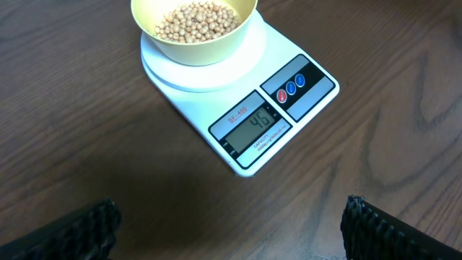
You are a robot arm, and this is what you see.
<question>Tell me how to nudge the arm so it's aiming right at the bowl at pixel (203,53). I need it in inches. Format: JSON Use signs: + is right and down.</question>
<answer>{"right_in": -1.0, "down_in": -1.6}</answer>
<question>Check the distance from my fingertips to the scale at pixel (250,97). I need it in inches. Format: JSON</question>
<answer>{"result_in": 6.5}</answer>
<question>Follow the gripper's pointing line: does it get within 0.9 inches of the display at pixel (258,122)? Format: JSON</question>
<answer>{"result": false}</answer>
